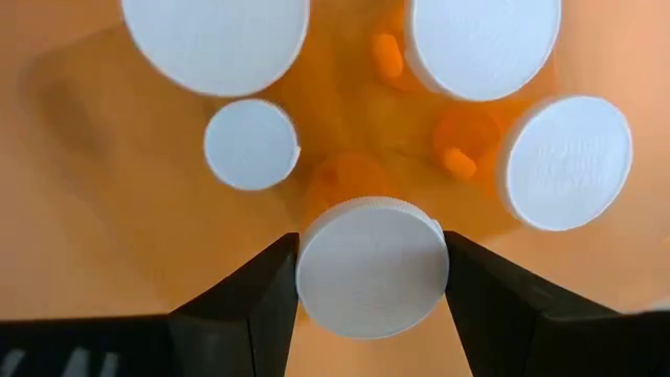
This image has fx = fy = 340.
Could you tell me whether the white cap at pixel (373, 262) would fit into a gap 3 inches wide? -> Yep
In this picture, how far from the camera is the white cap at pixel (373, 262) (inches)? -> ~3.7 inches
